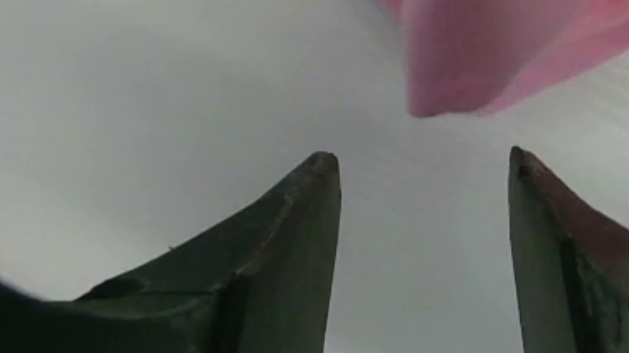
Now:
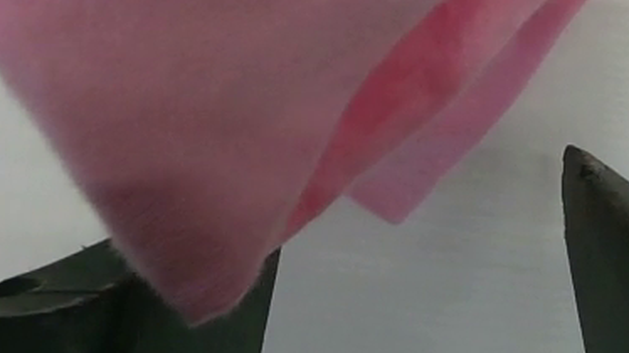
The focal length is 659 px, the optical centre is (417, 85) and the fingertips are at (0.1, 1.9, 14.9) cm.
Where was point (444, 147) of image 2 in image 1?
[562, 64]
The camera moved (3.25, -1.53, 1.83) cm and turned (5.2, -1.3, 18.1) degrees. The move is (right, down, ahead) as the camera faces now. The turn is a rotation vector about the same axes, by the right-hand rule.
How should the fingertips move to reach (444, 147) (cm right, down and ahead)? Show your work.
Same point in image 1: (562, 64)
Lens distortion: small
Corrected for the turn = (562, 64) rotated by (-5.2, 1.3, -18.1) degrees = (573, 76)
Disparity in x = 573 - 444 = 129 px
Pixels from centre = 573 - 417 = 156 px
Depth = (focal length * move right - pixels from centre * move ahead) / disparity = (659 * 3.25 - 156 * 1.83) / 129 = (2141.75 - 285.48) / 129 = 1856.27 / 129 = 14.4 cm
Right of the camera = (x - centre x) * depth / focal length = (444 - 417) * 14.4 / 659 = 0.6 cm
Down from the camera = (y - centre y) * depth / focal length = (147 - 85) * 14.4 / 659 = 1.4 cm
Offset = (right, down, depth) - fingertips = (0.6, 1.4, 14.4) - (0.1, 1.9, 14.9) = (0.5, -0.5, -0.5) cm
Would closing now pinch that exact spot? yes
